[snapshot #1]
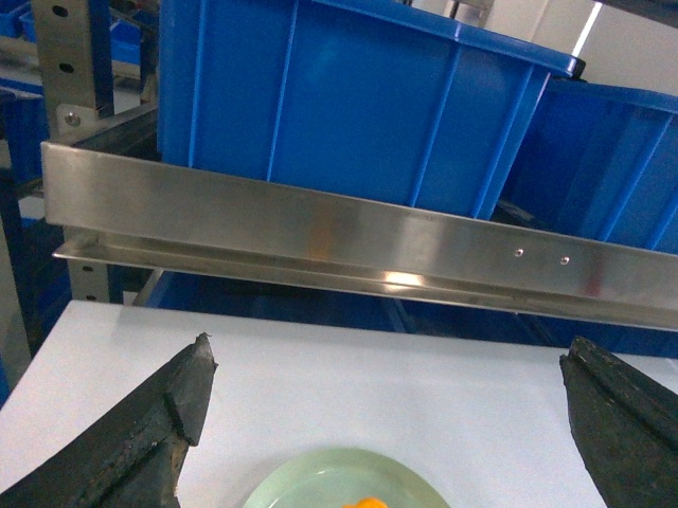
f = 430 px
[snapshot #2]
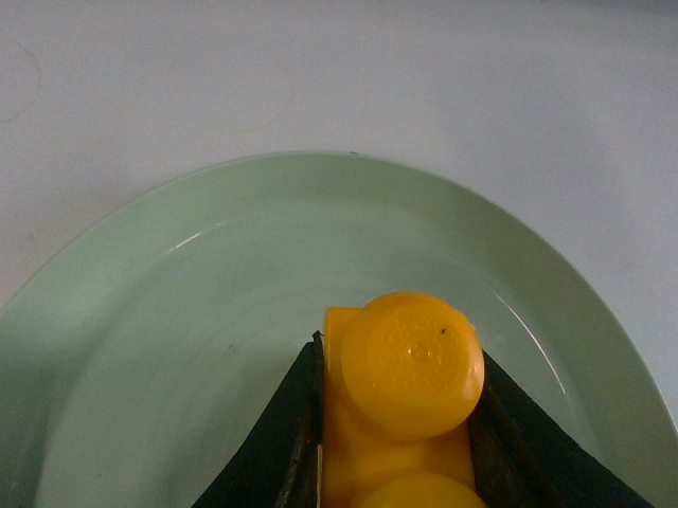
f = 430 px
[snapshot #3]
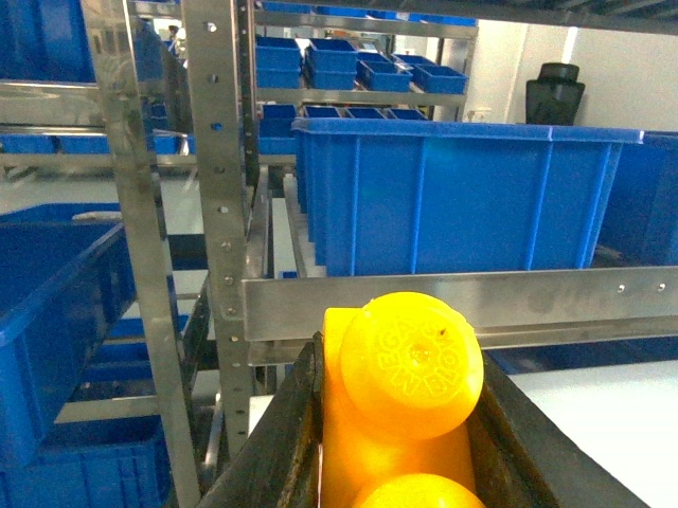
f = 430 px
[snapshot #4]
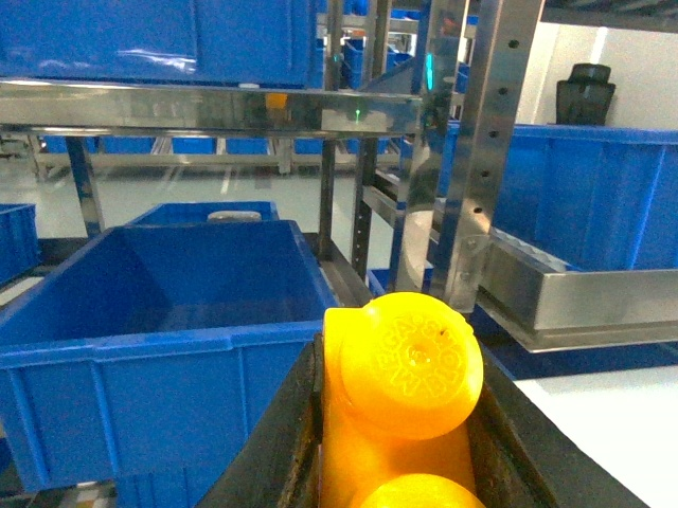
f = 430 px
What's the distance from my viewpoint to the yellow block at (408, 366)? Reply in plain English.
That's 0.070 meters.
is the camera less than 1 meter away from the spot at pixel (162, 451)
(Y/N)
Y.
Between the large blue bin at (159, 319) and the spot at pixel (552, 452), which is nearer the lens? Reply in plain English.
The closer one is the spot at pixel (552, 452).
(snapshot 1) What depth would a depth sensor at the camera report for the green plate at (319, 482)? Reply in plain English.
I'd say 0.340 meters.
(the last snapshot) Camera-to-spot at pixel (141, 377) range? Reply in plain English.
The camera is 0.394 meters from the spot at pixel (141, 377).
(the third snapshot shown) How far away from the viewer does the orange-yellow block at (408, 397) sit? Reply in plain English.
Looks like 0.068 meters.
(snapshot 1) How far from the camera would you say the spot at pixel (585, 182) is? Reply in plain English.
The camera is 0.451 meters from the spot at pixel (585, 182).
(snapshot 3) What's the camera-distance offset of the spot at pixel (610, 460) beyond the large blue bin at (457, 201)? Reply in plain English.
Roughly 0.073 meters farther from the camera.
